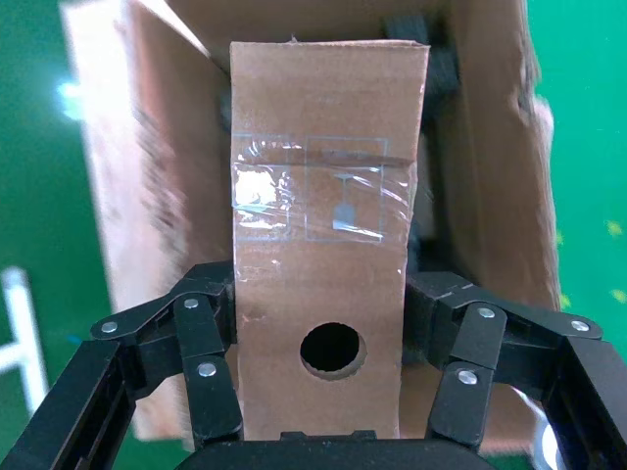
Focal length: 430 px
Operator: Give the 3D distance separating the surface at (603,75) and the surface at (514,316).
Robot: Approximately 0.437 m.
Operator: Please tell me the depth of the surface at (514,316) as seen from the camera.
Robot: Approximately 0.120 m.
Operator: Please identify which of the surface at (581,324) and the surface at (5,216) is nearest the camera.
Robot: The surface at (581,324).
Operator: How far from the surface at (581,324) is the surface at (5,216)?
Robot: Approximately 0.511 m.
Operator: What is the depth value of the surface at (603,75)?
Robot: Approximately 0.445 m.
Operator: dist the surface at (570,283) to the surface at (618,223)?
Robot: Approximately 0.075 m.
